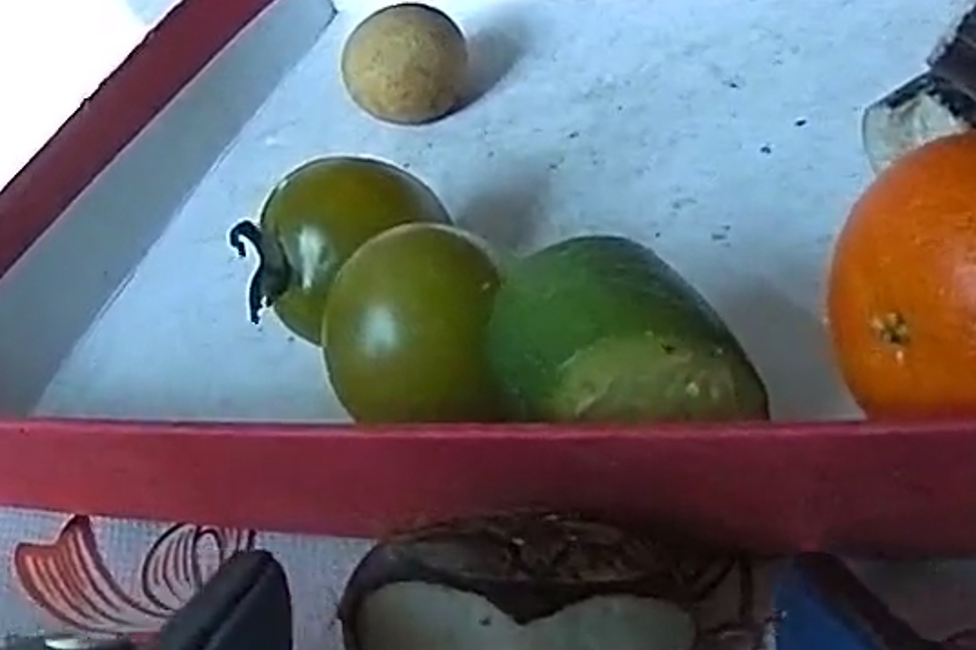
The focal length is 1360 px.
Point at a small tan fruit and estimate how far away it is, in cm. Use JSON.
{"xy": [401, 60], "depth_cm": 29.3}
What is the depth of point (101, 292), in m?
0.288
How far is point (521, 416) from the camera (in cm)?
18.7
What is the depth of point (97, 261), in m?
0.290
